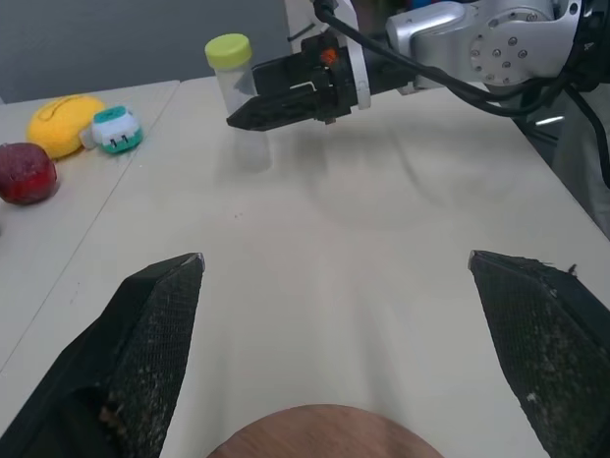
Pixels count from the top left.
Input: Guess how far pixel (424,236) is from the lens. Give it in centimeters.
Output: 27.4
Input: what depth is pixel (7,243) at
Give it in centimeters.
Output: 34.0
Input: I wonder if pixel (387,373) is further away from the camera than pixel (44,257). (yes/no)
Output: No.
Input: How far off is pixel (418,329) from whoever took this picture? Give it in centimeters.
Output: 22.0
Input: In this picture, how far from the camera is pixel (506,127)? Give it in centimeters.
Output: 35.9
Input: Judge whether pixel (407,215) lies more than 60 cm away from the camera. (yes/no)
Output: No.
